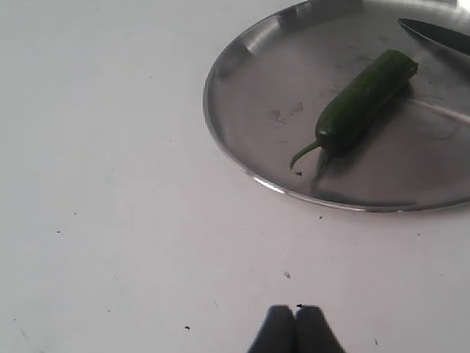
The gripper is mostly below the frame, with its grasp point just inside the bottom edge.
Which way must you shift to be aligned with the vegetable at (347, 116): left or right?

right

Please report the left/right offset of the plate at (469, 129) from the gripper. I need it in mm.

right 122 mm

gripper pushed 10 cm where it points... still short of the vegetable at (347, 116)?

yes

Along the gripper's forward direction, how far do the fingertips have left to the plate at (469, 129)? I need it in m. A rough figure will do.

about 0.23 m

